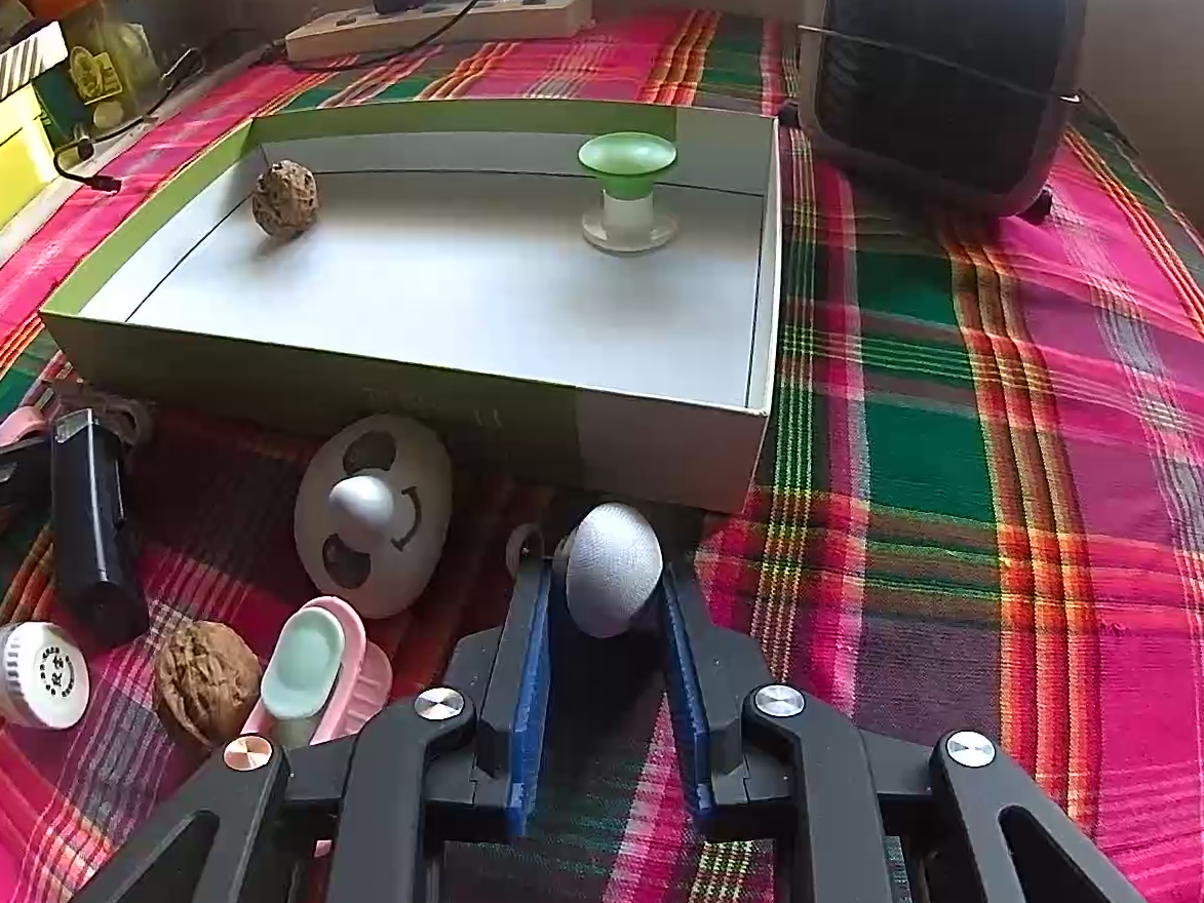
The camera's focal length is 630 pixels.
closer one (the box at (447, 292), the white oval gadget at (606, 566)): The white oval gadget
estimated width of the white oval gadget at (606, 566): 22 mm
